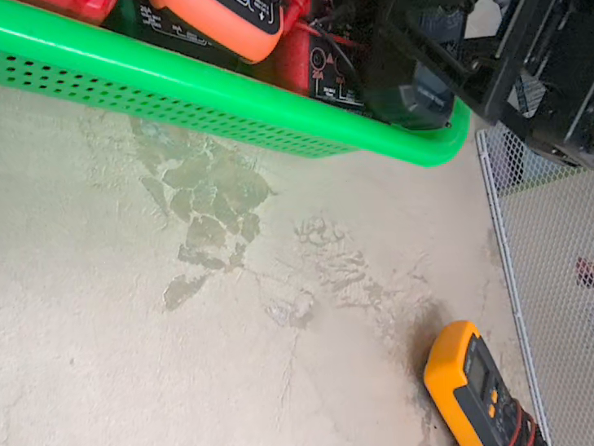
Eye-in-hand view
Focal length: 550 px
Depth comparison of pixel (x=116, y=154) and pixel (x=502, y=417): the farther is pixel (x=502, y=417).
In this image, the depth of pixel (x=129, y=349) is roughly 10.4 inches.
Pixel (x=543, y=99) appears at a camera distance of 9.4 inches.
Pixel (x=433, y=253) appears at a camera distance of 19.6 inches.
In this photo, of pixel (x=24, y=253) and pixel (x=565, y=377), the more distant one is pixel (x=565, y=377).
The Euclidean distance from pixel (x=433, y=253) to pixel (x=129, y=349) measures 12.1 inches.
